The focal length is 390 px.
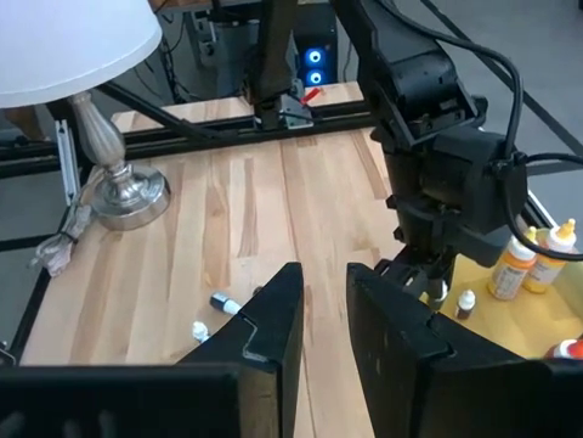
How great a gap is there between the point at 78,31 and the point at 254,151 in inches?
16.01

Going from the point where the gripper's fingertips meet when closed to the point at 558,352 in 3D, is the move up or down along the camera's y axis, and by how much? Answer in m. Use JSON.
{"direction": "down", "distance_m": 0.111}

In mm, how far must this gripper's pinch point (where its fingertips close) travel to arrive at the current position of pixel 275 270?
466

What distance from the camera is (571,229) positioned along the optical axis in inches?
17.15

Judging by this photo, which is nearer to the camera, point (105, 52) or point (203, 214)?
point (105, 52)

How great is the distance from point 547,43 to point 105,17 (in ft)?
10.785

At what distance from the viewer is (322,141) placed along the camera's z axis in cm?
77.3

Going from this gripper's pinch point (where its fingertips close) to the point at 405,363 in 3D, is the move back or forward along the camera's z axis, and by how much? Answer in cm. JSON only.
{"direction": "back", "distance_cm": 3.8}

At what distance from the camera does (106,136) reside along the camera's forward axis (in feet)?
1.896

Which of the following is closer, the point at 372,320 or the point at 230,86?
the point at 372,320

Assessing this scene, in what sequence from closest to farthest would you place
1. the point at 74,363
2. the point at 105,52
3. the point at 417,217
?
the point at 417,217
the point at 105,52
the point at 74,363

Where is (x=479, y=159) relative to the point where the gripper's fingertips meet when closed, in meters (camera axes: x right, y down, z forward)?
(0.133, -0.063, 0.191)

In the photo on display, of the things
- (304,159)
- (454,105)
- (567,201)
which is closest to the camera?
(454,105)

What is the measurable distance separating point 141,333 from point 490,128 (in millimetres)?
2177

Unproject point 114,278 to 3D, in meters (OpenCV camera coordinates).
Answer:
(-0.262, 0.087, 0.584)

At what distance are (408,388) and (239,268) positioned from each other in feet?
1.708

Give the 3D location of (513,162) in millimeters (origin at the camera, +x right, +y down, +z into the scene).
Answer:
(168, -43, 297)

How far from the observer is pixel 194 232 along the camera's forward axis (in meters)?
0.636

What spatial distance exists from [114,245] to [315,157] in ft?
1.244

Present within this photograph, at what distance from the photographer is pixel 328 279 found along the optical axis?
0.553 m

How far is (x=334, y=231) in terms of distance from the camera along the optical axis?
0.613 meters

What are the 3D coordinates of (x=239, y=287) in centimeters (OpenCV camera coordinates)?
(-7.2, 9.6, 55.6)

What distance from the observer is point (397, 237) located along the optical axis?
0.428 metres

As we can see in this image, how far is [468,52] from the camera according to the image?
2761 mm

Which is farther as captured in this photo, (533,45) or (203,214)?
(533,45)

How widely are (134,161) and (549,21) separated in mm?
3545

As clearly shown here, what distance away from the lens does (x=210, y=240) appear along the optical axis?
62.2 centimetres
